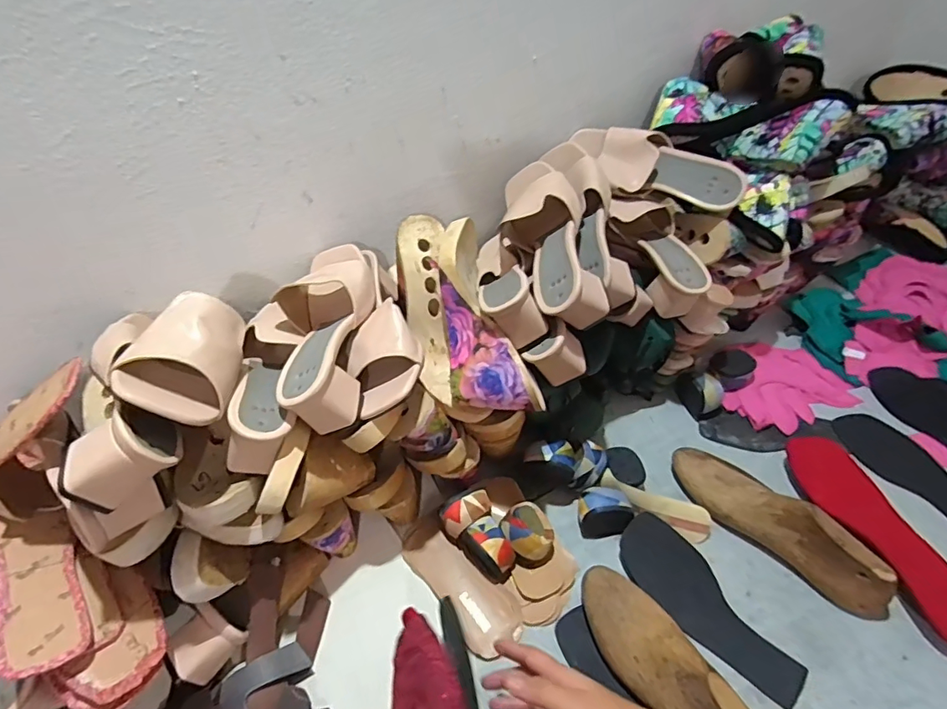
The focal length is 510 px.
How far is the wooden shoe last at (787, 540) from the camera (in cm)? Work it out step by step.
Edges: (676, 451), (891, 600)
True size ≈ 29.4 cm
Apparent size = √((891 − 676)² + (600 − 451)²) = 262 px
Distance from the camera = focal length × true size / apparent size = 510 × 29.4 / 262 = 57.2 cm
